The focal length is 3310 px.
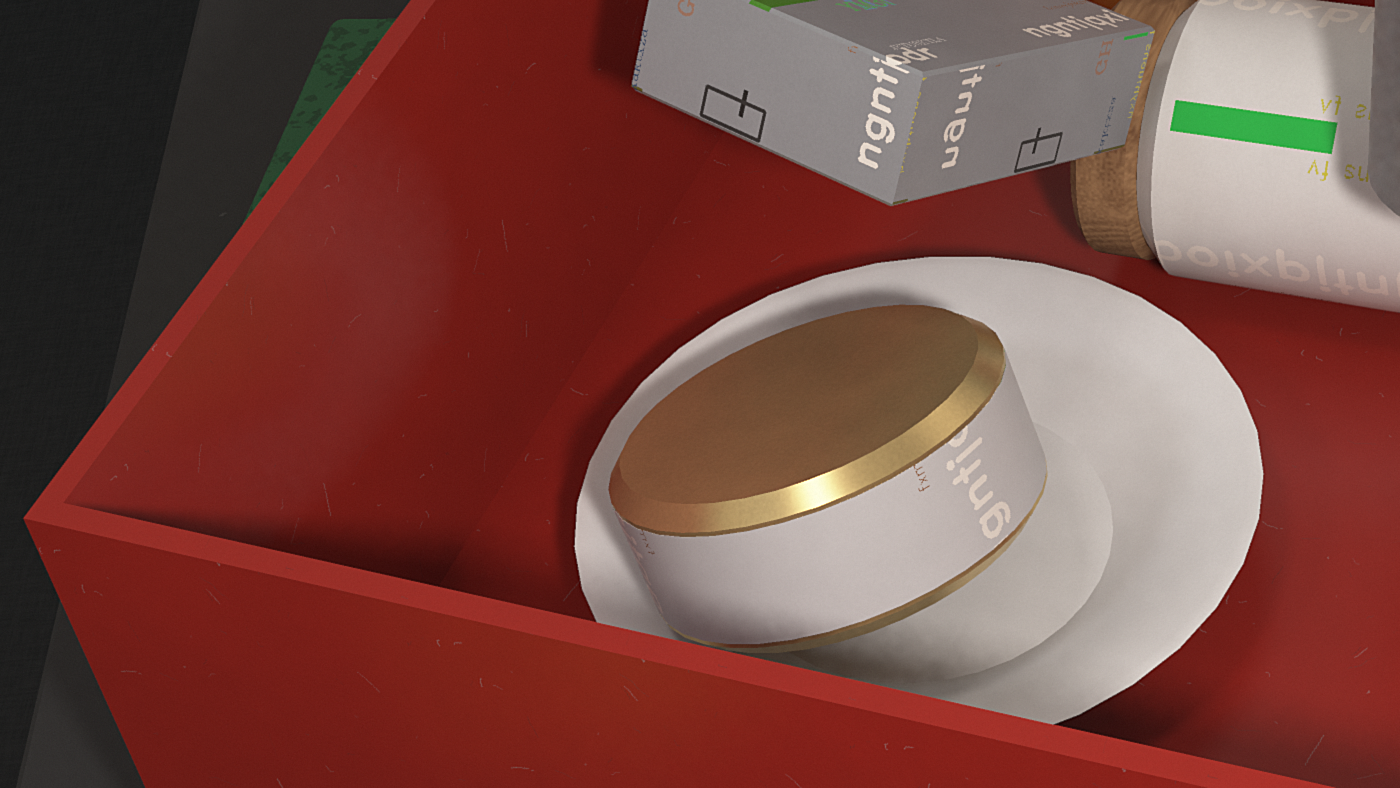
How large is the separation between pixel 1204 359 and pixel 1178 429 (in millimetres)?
17

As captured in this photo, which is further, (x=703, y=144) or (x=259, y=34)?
(x=259, y=34)

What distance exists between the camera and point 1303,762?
64.4cm

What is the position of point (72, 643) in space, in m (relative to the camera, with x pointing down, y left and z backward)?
(0.055, 0.138, -0.730)

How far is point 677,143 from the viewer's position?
79.1 cm

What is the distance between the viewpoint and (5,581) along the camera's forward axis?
179.4 cm

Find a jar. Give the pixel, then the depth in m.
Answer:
(1249, 153), 0.697 m

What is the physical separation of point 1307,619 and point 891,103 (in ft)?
0.449

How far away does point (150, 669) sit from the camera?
60.3 centimetres

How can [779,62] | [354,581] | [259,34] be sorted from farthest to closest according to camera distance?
[259,34] → [779,62] → [354,581]

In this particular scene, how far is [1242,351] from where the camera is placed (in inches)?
28.67

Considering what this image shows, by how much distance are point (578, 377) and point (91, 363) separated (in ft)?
3.929

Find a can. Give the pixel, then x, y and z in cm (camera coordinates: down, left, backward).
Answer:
[829,479], at (1.6, -2.5, -63.0)

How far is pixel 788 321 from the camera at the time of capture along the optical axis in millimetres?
736

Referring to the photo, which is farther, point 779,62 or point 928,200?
point 928,200

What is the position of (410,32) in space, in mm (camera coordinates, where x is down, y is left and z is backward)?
(-73, 58, -668)

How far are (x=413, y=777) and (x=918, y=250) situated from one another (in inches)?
9.06

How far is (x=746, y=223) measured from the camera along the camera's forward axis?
2.585ft

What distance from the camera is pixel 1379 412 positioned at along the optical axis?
708mm
